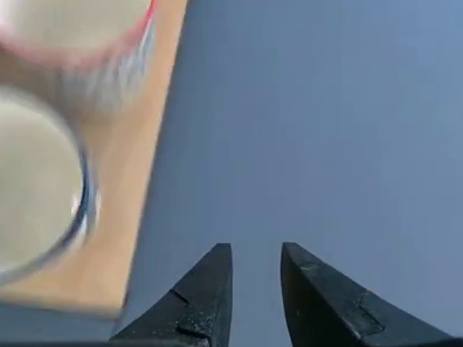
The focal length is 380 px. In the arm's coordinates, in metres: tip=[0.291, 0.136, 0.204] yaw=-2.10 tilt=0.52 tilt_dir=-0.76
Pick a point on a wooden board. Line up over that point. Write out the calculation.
Wooden board: at (135, 213)
Where the gripper would land: (207, 260)
Gap right in the image ≈ -0.057 m
Gap up in the image ≈ 0.034 m
Image right, in the arm's axes = (cos(yaw), sin(yaw)) = (cos(-2.10), sin(-2.10)) = (-0.505, -0.863)
Image up, in the arm's axes = (-sin(yaw), cos(yaw)) = (0.863, -0.505)
Move = gap right × image right + gap up × image up = -0.057 × (-0.505, -0.863) + 0.034 × (0.863, -0.505) = (0.058, 0.032) m
Target = tip + move = (0.291, 0.136) + (0.058, 0.032) = (0.349, 0.168) m
Length of the move = √(0.058² + 0.032²) = 0.066 m
Already lined up (within 0.02 m)? 0.066 ≥ 0.02, so no
